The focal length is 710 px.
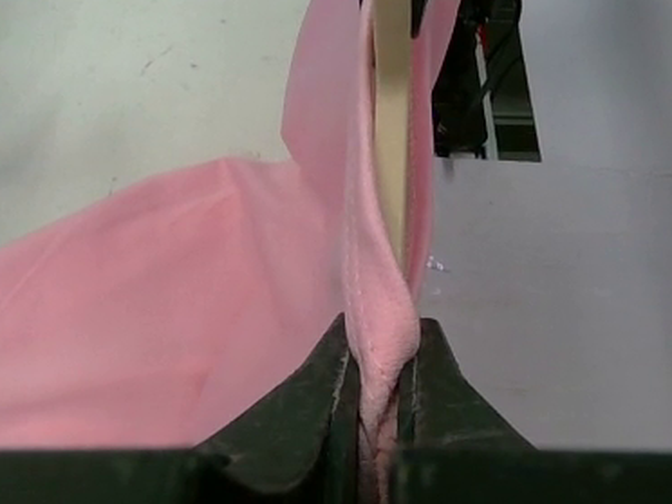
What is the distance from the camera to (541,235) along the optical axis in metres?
0.53

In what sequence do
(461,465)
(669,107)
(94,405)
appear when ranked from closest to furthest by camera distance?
(461,465) < (94,405) < (669,107)

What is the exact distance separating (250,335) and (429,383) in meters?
0.40

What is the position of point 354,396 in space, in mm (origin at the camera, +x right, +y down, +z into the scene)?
(3, 20, 101)

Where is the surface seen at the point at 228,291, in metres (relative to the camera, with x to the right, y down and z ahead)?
(-0.073, 0.028, 0.503)

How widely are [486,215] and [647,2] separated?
0.969 ft

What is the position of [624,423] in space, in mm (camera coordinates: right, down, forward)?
(199, 119, 470)

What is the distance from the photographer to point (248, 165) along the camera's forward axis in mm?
546

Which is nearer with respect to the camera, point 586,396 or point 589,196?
point 586,396

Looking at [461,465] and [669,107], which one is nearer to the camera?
[461,465]

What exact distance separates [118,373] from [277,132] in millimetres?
213

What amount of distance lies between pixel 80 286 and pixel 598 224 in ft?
1.25

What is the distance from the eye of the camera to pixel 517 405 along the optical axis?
0.47 meters

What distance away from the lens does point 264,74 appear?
1.916 feet

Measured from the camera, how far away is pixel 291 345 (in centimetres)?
48.7

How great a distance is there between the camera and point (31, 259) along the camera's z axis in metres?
0.51

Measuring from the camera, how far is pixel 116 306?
496 mm

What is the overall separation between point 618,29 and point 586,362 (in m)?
0.33

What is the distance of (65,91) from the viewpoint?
22.43 inches

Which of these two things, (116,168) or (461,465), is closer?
(461,465)

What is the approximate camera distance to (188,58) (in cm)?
58.8

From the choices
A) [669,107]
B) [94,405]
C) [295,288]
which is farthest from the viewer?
[669,107]

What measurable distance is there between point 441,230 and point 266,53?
211 millimetres
